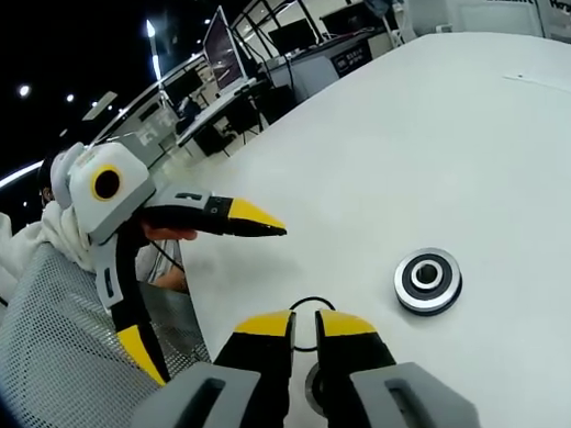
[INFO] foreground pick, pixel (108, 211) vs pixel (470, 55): pixel (108, 211)
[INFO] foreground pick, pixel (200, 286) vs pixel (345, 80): pixel (200, 286)
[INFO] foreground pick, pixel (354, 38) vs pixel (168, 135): pixel (354, 38)
